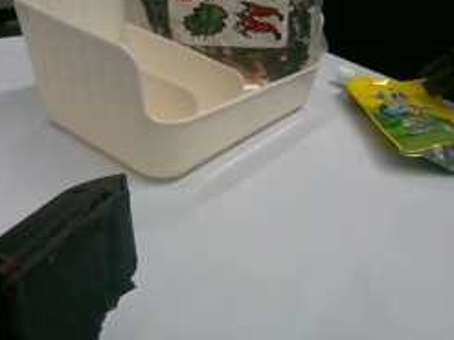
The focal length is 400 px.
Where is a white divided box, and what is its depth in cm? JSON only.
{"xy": [103, 102], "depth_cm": 24.6}
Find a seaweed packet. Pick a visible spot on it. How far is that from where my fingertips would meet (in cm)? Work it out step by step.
Where the fingertips would meet: pixel (322, 205), depth ≈ 11.4 cm
Seaweed packet: pixel (232, 6), depth ≈ 32.8 cm
Ahead = object depth − fingertip depth = 32.8 − 11.4 = 21.4 cm
Right of the fingertips ≈ -5.6 cm
Down from the fingertips ≈ -15.0 cm
Distance = √(ahead² + right² + down²) = √(21.4² + (-5.6)² + (-15.0)²) = 26.7 cm
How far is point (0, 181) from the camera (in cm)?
24.2
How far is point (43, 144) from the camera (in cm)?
27.9
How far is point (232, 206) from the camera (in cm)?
26.8
